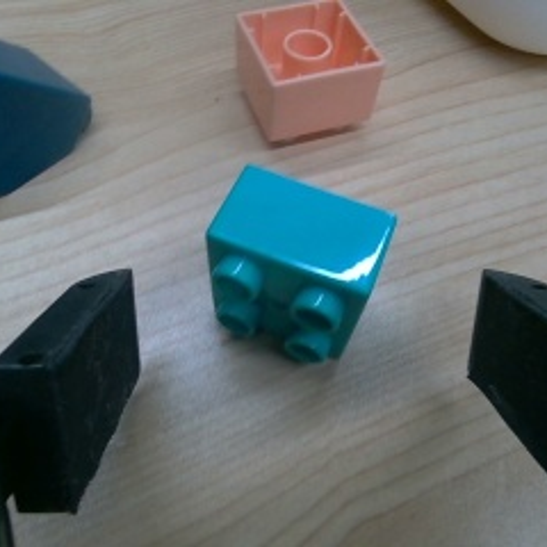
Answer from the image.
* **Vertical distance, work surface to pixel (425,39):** 0.0 centimeters
